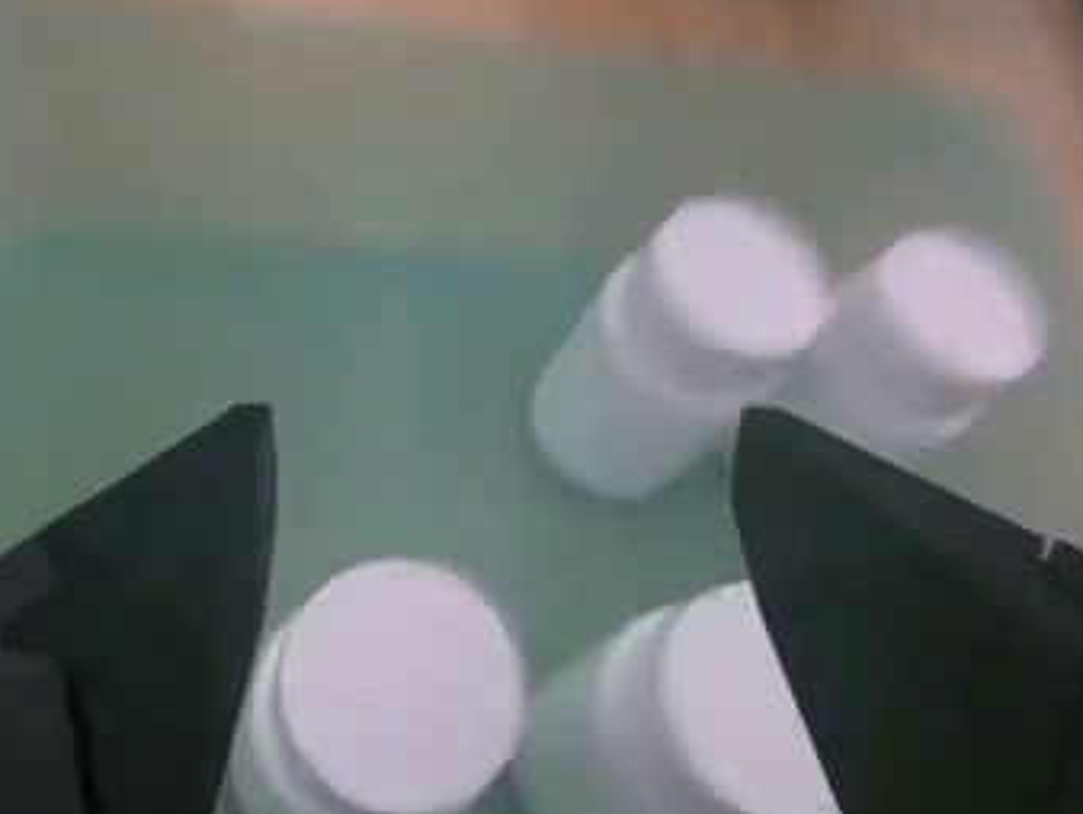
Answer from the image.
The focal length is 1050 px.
Q1. An arrow in the image starts at the bottle at x=709, y=309 and ends at the round cap at x=402, y=684. Ignoring vertical movement, which way does it point, left or right?
A1. left

Q2. If I exchange the positions of the bottle at x=709, y=309 and the round cap at x=402, y=684, which way does the round cap at x=402, y=684 travel in this photo, left or right?
A2. right

